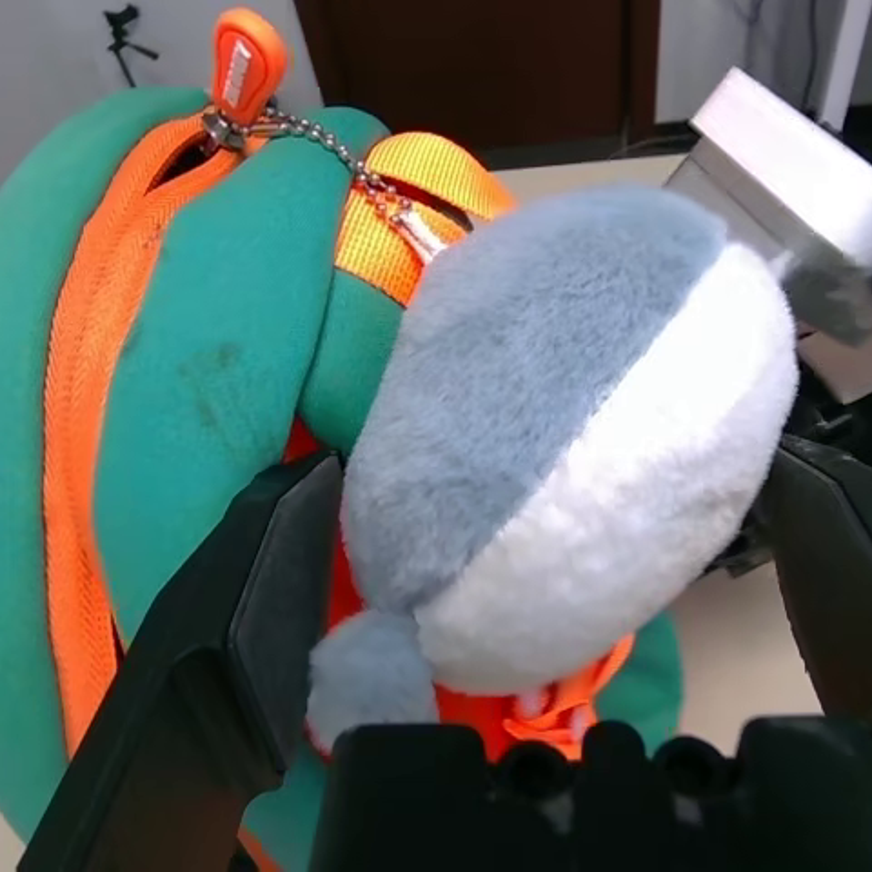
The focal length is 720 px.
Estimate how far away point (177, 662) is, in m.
0.074
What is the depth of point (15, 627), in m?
0.118
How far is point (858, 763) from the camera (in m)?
0.063
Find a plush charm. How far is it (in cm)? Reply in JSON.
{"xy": [551, 438], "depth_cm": 9.3}
